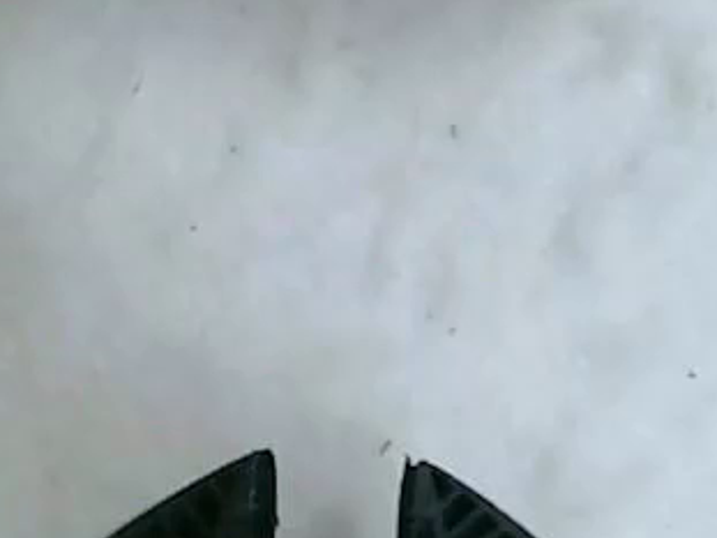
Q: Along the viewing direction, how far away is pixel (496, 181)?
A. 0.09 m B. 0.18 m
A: B
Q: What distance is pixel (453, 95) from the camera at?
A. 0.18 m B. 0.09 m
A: A
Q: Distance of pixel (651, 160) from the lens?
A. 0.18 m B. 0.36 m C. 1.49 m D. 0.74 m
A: A
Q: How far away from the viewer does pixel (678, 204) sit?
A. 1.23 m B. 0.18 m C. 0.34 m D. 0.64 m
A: B
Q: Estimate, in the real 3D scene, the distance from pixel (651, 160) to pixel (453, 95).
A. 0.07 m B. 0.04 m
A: B
